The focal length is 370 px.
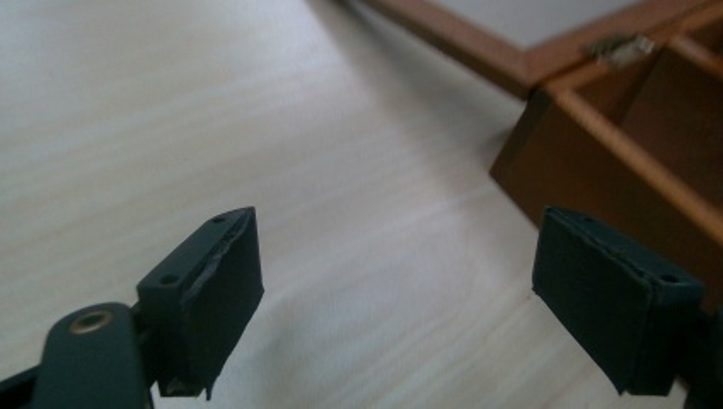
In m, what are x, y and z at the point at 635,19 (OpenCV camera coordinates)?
(0.111, -0.075, 0.149)

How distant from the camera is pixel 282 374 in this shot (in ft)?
0.39

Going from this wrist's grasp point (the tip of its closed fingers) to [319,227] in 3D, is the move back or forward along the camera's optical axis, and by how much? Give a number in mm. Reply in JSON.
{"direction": "forward", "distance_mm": 33}

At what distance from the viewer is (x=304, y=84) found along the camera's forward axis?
0.19 m

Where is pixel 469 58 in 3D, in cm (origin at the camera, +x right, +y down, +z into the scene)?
(4.3, -5.8, 14.6)

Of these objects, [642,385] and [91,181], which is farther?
[91,181]

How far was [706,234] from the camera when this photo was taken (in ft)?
0.33

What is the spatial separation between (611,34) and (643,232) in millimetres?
80

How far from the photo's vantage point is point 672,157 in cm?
15.5

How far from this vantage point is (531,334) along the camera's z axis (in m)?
0.13

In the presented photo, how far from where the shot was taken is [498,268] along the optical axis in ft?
0.46

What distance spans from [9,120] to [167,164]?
0.08 m

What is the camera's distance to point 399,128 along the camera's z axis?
0.573 ft

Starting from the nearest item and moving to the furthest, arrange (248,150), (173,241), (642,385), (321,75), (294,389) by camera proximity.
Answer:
(642,385) → (294,389) → (173,241) → (248,150) → (321,75)

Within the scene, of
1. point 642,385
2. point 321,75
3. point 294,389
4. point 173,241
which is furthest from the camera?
point 321,75

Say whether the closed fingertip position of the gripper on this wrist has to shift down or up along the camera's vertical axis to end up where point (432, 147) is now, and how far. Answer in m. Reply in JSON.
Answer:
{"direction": "up", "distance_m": 0.034}

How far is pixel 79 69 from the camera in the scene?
18.3cm

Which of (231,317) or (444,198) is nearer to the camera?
(231,317)

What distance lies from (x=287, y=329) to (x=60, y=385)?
0.272ft

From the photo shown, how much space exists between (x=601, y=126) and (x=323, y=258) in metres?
0.10

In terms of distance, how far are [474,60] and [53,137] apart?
0.18 m

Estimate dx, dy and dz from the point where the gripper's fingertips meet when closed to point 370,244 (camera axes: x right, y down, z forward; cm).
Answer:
(-0.6, 0.8, 3.0)

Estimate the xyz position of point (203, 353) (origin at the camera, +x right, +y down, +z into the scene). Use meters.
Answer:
(-0.029, 0.027, 0.067)

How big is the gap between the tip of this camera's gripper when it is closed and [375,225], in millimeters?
35

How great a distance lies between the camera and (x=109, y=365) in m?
0.05

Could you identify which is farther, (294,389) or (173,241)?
(173,241)

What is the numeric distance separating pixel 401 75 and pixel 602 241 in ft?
0.47
